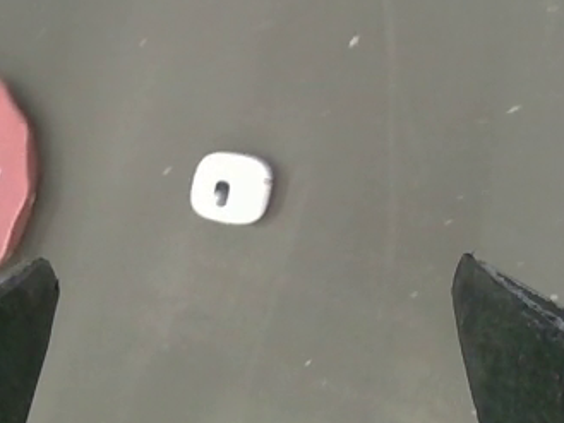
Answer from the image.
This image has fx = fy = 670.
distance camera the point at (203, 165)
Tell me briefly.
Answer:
It's about 45.1 cm away.
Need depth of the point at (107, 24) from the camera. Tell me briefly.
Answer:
52.8 cm.
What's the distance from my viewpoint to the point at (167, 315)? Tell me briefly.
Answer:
Its depth is about 46.6 cm.
